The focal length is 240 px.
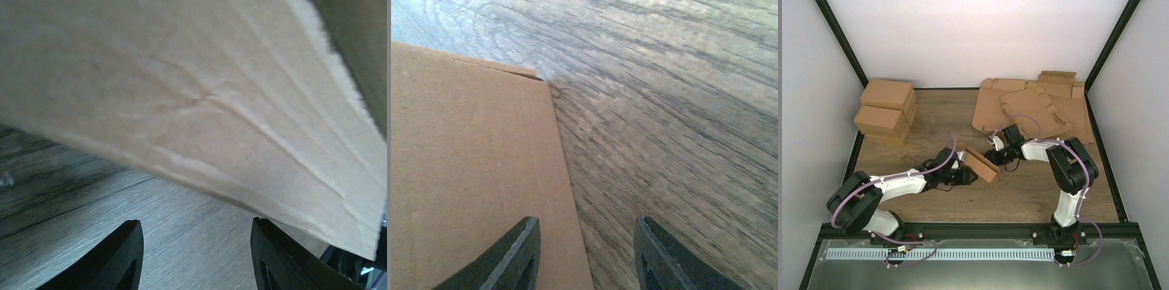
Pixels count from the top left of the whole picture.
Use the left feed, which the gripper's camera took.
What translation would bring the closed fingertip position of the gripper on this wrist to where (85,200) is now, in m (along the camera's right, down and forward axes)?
(-0.055, -0.008, 0.020)

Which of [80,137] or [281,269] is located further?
[80,137]

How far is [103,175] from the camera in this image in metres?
0.121

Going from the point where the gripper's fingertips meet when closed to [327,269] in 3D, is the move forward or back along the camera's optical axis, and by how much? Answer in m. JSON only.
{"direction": "back", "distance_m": 0.038}

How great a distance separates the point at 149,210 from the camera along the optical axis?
138mm

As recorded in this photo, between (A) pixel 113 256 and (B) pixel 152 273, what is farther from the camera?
(B) pixel 152 273

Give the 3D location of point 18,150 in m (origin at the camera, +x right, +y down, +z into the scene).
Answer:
(-0.074, 0.002, 0.098)

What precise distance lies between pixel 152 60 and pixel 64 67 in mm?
41

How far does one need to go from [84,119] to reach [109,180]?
0.108 ft

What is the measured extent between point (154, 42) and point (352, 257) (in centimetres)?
37.8

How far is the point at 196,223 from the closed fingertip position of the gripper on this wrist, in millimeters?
68

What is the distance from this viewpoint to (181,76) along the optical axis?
121 millimetres

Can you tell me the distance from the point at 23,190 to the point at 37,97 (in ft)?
0.136

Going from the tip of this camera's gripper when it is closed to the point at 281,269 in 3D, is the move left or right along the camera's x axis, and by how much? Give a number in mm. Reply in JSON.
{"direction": "right", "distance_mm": 23}

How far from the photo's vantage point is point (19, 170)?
98 millimetres

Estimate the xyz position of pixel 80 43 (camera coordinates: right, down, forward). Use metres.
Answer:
(-0.055, -0.050, 0.112)

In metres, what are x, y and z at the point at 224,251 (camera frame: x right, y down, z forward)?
(0.022, 0.079, 0.179)

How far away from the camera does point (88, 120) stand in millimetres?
118

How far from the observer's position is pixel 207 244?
6.59 inches

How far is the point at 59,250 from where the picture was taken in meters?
0.109

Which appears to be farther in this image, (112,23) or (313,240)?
(313,240)

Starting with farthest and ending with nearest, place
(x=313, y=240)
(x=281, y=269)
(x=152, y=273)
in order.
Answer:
(x=313, y=240) → (x=152, y=273) → (x=281, y=269)

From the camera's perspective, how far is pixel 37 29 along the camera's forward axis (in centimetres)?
10.2

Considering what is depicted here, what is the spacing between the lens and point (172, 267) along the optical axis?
0.149 metres

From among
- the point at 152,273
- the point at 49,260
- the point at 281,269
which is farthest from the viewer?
the point at 152,273

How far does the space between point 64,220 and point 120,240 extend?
0.053 m
